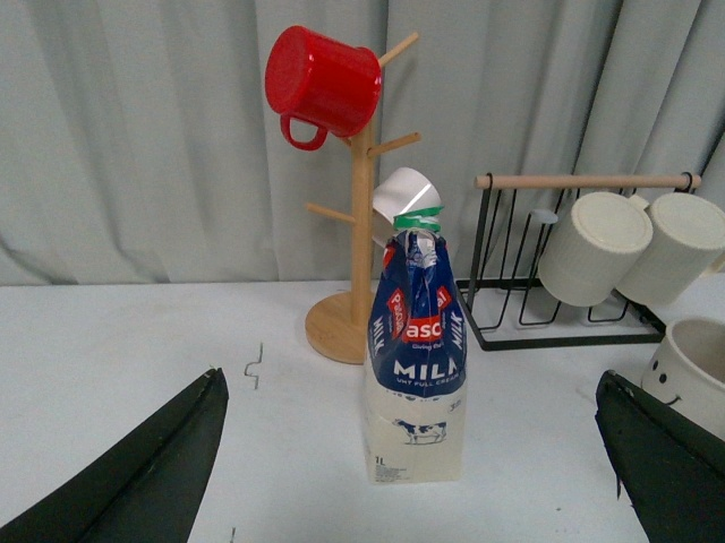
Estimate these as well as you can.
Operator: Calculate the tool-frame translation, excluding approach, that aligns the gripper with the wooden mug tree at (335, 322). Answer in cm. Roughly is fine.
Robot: 4 left, then 23 down
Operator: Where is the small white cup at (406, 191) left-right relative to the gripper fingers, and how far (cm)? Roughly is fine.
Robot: 4 right
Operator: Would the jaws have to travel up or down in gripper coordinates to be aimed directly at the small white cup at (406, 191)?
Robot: down
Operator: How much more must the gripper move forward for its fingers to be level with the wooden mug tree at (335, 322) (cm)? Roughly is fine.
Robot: 35
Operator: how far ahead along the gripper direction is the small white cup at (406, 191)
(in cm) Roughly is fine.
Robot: 37
